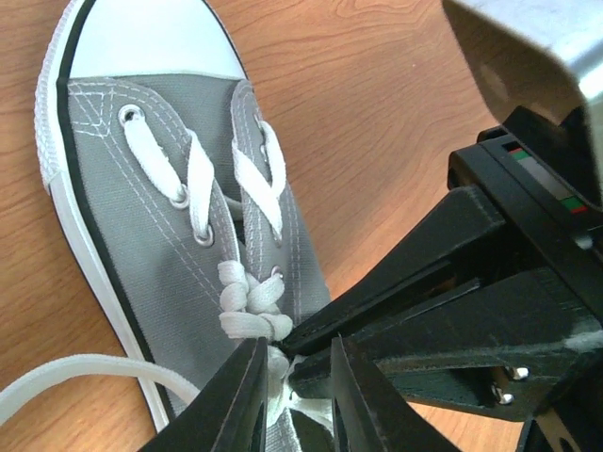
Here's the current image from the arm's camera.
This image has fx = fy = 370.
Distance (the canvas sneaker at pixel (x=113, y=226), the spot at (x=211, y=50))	8.1 centimetres
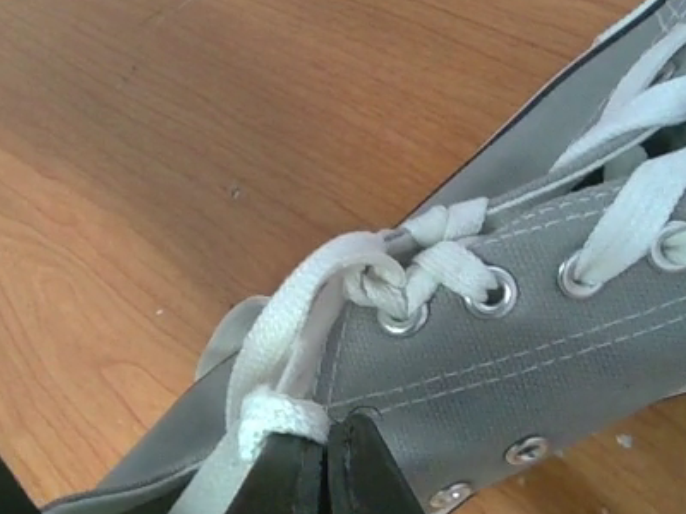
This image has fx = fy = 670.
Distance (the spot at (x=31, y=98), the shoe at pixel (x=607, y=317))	28.7 centimetres
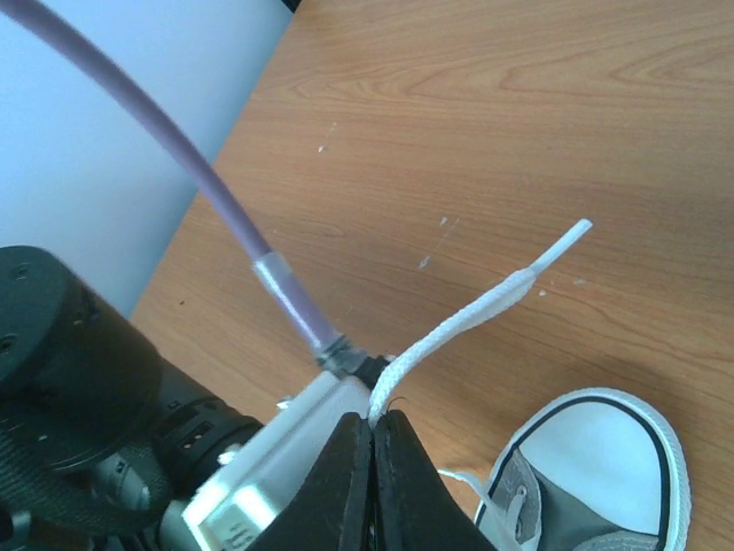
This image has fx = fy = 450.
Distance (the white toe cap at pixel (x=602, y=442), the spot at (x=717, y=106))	22.7 centimetres
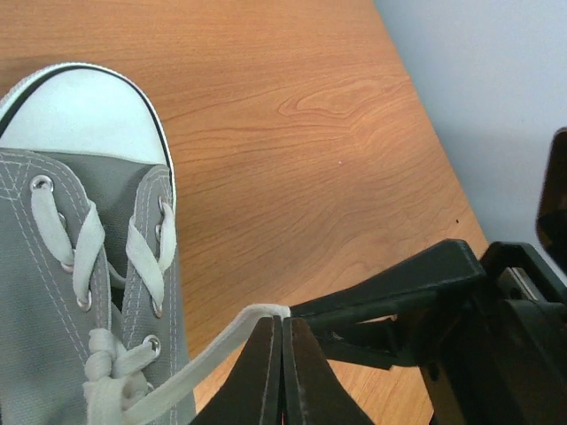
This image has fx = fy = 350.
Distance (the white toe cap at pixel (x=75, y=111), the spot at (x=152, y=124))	3.6 centimetres
